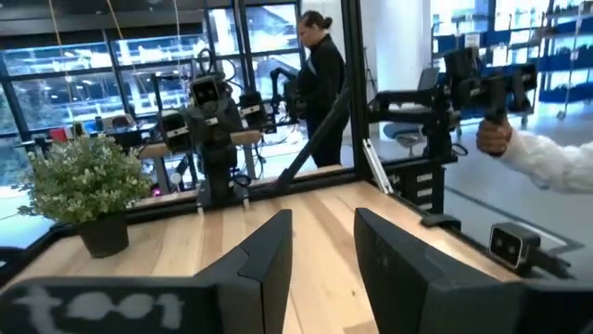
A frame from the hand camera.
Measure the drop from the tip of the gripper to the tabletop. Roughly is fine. About 22 cm
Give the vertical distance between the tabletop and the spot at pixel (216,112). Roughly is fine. About 23 cm
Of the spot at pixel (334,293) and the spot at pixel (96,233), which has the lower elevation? The spot at pixel (334,293)
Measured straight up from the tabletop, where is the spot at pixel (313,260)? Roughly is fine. About 0 cm
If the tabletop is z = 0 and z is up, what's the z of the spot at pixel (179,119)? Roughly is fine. About 23 cm
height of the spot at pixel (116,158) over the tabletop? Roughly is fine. About 17 cm
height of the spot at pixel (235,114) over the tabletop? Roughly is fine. About 22 cm
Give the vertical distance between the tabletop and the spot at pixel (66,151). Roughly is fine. About 20 cm
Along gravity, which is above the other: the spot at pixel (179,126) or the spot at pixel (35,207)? The spot at pixel (179,126)
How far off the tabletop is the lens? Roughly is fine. About 27 cm
